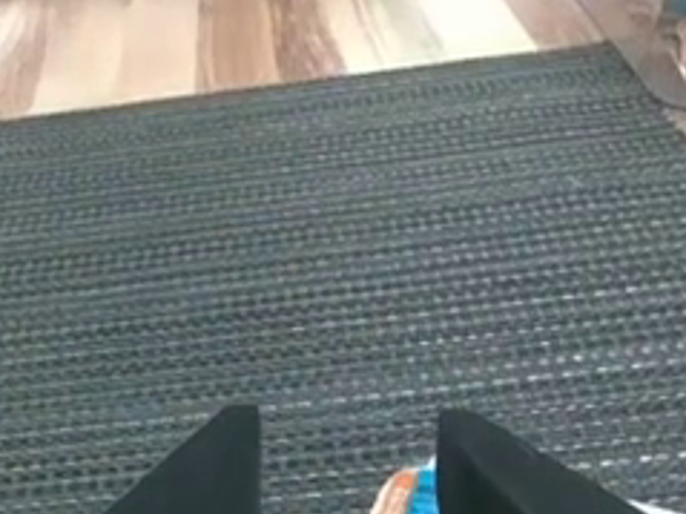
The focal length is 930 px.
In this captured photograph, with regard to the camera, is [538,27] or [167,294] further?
[538,27]

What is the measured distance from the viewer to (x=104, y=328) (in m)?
0.32

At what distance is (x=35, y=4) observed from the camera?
629 mm

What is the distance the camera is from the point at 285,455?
0.27 m

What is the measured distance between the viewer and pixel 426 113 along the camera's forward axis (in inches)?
17.31

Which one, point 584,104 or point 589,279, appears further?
point 584,104

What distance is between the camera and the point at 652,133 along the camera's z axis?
0.41 m

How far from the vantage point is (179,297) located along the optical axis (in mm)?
337

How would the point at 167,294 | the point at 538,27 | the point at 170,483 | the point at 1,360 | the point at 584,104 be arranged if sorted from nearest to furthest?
1. the point at 170,483
2. the point at 1,360
3. the point at 167,294
4. the point at 584,104
5. the point at 538,27

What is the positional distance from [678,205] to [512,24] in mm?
195

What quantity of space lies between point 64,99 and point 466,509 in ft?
1.45

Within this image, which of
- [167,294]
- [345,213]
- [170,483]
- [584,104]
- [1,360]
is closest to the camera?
[170,483]

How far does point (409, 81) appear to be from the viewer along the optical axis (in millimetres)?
468

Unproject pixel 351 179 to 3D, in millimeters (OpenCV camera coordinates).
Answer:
(3, -32, 395)

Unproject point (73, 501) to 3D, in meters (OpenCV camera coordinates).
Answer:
(-0.077, 0.069, 0.259)

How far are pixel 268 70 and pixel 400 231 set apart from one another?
6.94 inches

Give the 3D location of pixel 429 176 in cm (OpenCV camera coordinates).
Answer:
(3.4, -3.3, 39.2)

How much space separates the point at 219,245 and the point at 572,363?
5.58 inches

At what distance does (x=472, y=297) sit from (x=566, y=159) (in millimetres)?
100

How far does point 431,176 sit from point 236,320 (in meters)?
0.11

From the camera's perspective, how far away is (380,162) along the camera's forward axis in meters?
0.41

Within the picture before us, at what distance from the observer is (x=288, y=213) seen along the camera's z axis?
0.38m

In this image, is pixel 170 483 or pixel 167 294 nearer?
pixel 170 483
